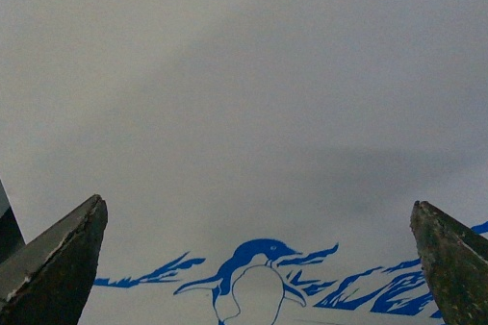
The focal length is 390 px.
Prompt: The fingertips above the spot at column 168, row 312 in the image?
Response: yes

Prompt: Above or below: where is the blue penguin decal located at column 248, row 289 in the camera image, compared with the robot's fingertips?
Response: below

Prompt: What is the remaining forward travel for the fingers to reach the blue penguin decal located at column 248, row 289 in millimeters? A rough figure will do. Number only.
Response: 110

